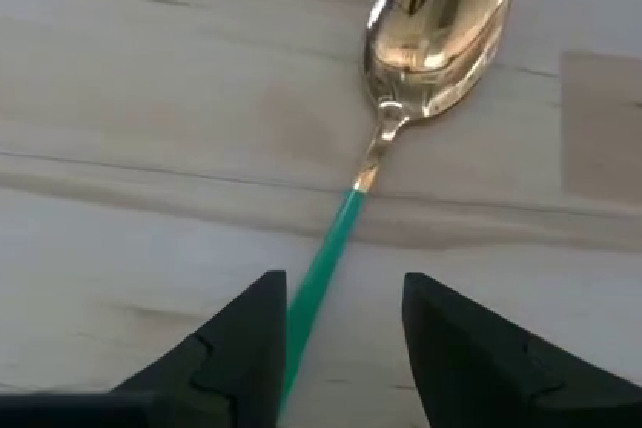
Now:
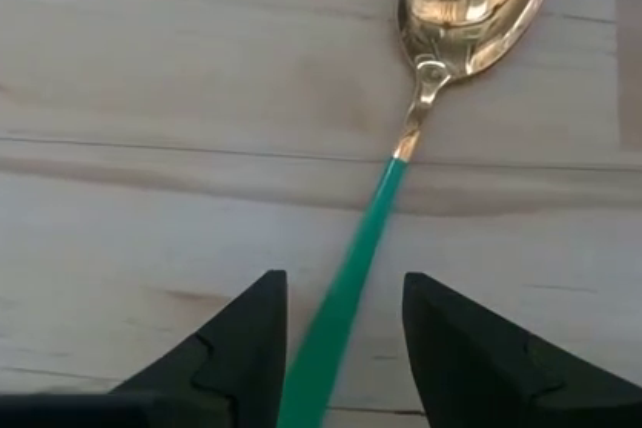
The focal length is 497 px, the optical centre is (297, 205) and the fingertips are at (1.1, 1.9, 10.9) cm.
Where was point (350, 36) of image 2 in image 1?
[318, 74]
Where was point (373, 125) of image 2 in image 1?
[335, 158]
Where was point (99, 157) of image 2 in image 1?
[68, 173]
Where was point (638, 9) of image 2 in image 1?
[581, 67]
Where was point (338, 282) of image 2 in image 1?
[295, 305]
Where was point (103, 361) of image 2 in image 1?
[64, 374]
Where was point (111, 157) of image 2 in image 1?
[80, 173]
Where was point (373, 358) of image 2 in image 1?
[325, 381]
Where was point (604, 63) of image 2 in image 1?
[549, 114]
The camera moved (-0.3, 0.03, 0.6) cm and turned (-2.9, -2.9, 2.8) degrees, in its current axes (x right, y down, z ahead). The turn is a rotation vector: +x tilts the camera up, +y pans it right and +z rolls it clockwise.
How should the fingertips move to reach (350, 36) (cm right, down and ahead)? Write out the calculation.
In image 1: (318, 74)
Lens distortion: small, but the parallax is too slight for a reliable depth
Estimated depth ≈ 12.9 cm
Right of the camera = (x - centre x) × depth / focal length = (350 - 297) × 12.9 / 497 = 1.4 cm
Down from the camera = (y - centre y) × depth / focal length = (36 - 205) × 12.9 / 497 = -4.4 cm
Offset = (right, down, depth) - fingertips = (1.4, -4.4, 12.9) - (1.1, 1.9, 10.9) = (0.3, -6.3, 2.0) cm
Between the fingers? no
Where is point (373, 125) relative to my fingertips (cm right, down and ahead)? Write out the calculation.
In image 1: (335, 158)
Lens distortion: small, but the parallax is too slight for a reliable depth
Estimated depth ≈ 12.3 cm
Right of the camera = (x - centre x) × depth / focal length = (373 - 297) × 12.3 / 497 = 1.9 cm
Down from the camera = (y - centre y) × depth / focal length = (125 - 205) × 12.3 / 497 = -2.0 cm
Offset = (right, down, depth) - fingertips = (1.9, -2.0, 12.3) - (1.1, 1.9, 10.9) = (0.8, -3.9, 1.4) cm
Between the fingers? no
